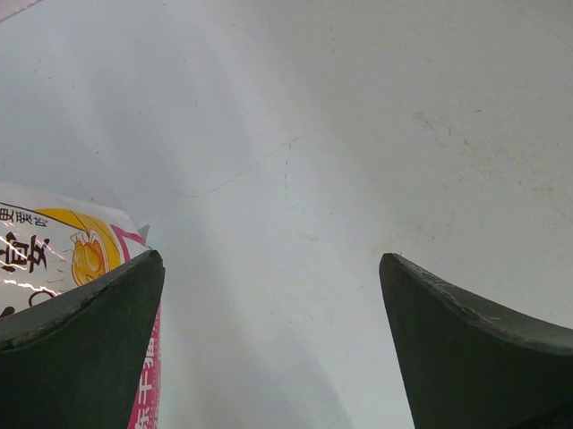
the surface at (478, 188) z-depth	373 mm
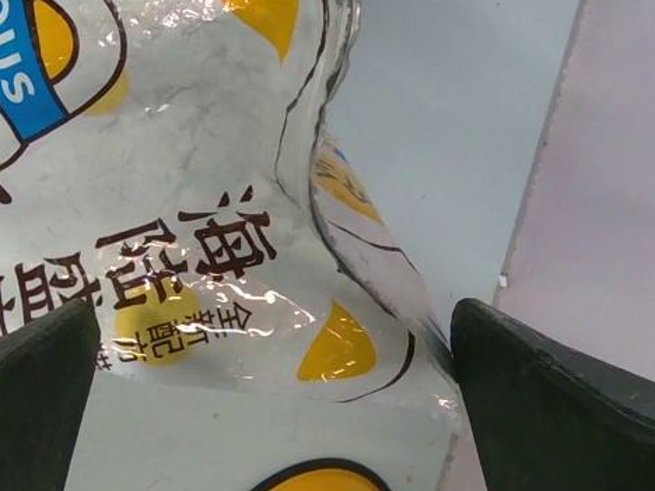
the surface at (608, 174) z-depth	559 mm
